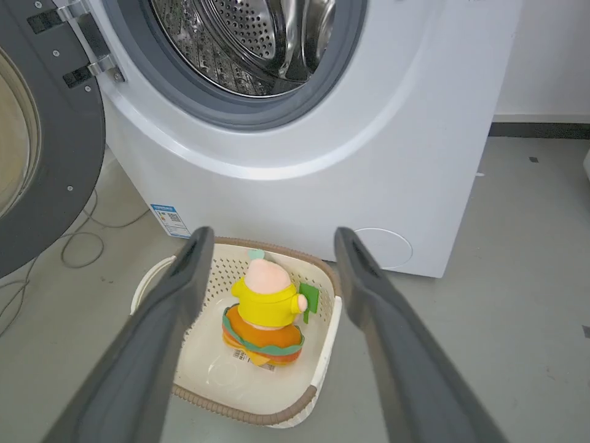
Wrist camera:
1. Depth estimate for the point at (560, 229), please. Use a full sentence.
The point at (560, 229) is at a depth of 619 millimeters.
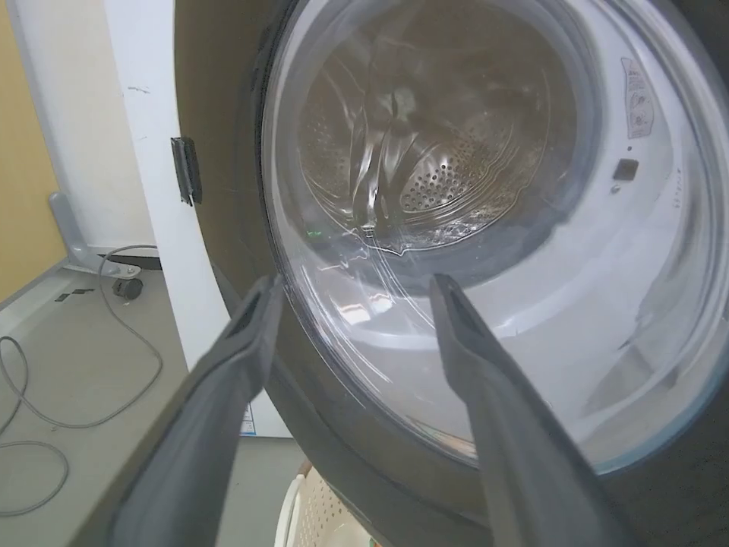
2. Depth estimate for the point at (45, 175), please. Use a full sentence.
The point at (45, 175) is at a depth of 842 millimeters.
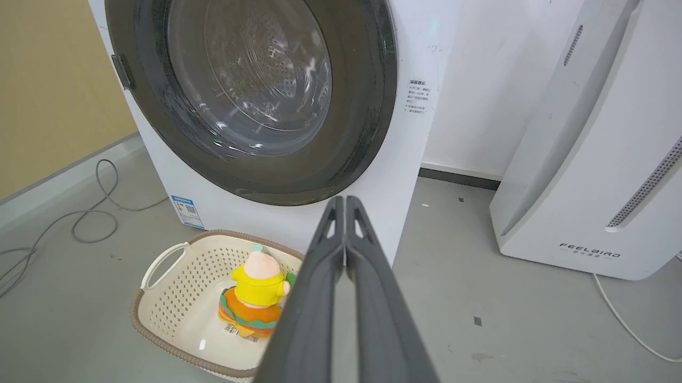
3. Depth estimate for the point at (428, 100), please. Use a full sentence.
The point at (428, 100) is at a depth of 372 millimeters.
